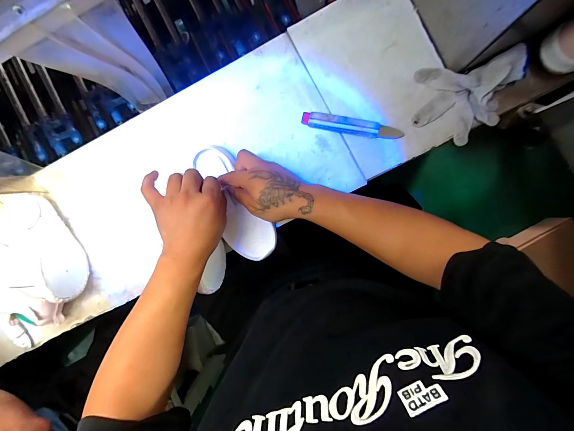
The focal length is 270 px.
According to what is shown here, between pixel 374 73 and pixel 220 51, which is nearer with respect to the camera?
pixel 374 73

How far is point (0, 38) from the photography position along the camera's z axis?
11.16 inches

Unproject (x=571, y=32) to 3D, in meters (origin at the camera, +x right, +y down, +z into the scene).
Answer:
(0.392, -0.252, 0.374)

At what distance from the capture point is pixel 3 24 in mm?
275

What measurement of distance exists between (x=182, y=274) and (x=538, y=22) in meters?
0.60

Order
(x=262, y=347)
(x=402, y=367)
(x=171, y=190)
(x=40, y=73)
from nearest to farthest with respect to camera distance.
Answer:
(x=402, y=367), (x=262, y=347), (x=171, y=190), (x=40, y=73)

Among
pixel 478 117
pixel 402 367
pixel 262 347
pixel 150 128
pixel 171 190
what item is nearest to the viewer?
pixel 402 367

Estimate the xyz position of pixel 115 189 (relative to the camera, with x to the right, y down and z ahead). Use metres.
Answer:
(-0.322, -0.049, 0.511)

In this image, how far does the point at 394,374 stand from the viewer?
0.699 ft

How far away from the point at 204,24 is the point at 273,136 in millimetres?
274

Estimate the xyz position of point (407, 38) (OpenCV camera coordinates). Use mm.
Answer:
(200, -295, 452)

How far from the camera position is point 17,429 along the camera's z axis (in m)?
0.36

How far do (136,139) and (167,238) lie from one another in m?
0.24

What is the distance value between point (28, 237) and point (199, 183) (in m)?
0.32

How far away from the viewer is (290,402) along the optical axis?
23.1cm

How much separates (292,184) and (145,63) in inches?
11.73

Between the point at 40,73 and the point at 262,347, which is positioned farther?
the point at 40,73

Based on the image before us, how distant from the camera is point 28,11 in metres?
0.28

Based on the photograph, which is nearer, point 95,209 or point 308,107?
point 308,107

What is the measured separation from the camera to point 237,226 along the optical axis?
18.50 inches

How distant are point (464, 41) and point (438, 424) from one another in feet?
1.54

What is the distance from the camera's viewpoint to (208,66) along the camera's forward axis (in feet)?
1.72

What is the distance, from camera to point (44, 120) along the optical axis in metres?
0.55
